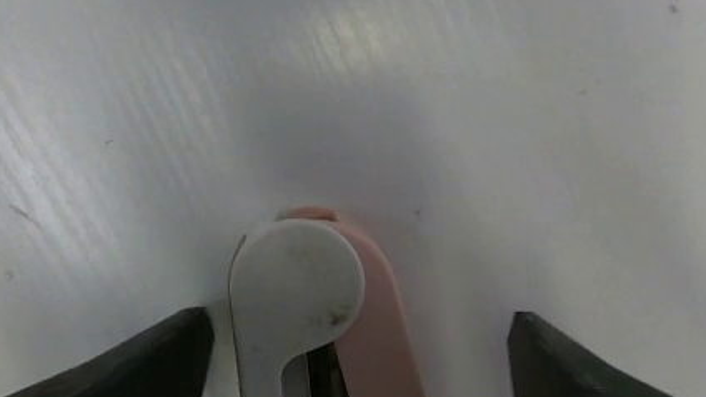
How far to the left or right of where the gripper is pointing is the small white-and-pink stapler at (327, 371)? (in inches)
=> Left: 0.2 in.
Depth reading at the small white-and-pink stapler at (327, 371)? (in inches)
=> About 5.2 in.
